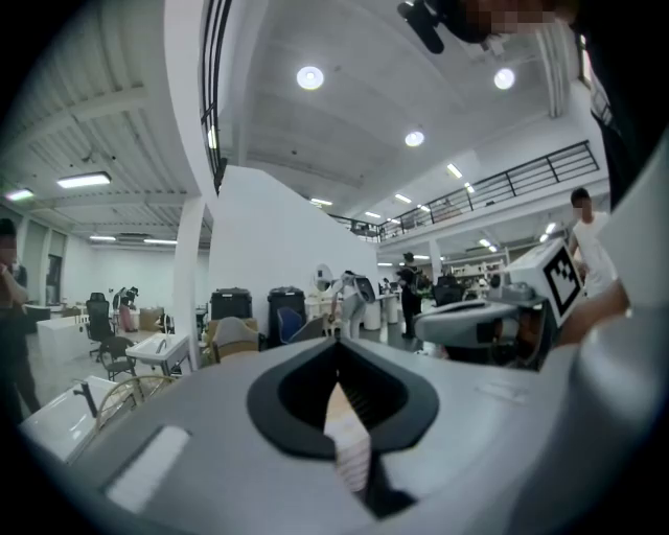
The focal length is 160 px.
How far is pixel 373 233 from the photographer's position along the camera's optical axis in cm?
694.7

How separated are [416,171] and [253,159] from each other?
6626 mm

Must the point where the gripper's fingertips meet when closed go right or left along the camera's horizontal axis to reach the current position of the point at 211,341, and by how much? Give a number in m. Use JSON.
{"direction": "left", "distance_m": 1.550}

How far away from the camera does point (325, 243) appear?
3.662 metres

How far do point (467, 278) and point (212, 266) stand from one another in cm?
610.9

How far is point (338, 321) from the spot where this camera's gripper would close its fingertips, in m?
3.281

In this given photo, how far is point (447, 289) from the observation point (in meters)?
2.169

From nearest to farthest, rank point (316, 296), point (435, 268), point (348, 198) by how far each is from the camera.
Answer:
point (316, 296) < point (435, 268) < point (348, 198)

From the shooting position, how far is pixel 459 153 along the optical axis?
426.7cm

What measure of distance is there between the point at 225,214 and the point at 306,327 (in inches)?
107.54

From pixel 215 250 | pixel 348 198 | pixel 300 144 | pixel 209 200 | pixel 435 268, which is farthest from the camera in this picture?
pixel 348 198

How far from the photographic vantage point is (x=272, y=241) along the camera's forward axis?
9.866 feet

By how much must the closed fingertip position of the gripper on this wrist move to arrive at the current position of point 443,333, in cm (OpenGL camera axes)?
(9.5, -1.8, -1.6)

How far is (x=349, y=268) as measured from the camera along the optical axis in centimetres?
392.3

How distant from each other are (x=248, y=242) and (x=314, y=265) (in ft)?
4.692

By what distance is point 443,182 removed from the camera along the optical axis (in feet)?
20.498

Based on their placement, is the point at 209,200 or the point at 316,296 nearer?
the point at 209,200

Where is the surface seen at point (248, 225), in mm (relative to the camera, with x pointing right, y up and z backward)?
(-1713, 686, -2804)

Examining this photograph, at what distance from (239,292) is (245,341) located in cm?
85.8

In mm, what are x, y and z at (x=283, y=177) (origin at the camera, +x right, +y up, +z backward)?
(-2414, 3852, -6589)

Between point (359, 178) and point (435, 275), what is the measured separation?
18.455ft

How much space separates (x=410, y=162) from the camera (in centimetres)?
553.3

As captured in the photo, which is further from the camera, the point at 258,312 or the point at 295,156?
the point at 295,156

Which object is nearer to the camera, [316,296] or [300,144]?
[316,296]

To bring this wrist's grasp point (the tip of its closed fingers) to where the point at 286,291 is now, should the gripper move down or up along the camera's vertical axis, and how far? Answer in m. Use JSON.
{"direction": "down", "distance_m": 0.414}

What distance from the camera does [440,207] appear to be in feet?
15.171

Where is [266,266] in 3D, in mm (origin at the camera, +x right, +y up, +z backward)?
(-1341, -129, -2865)
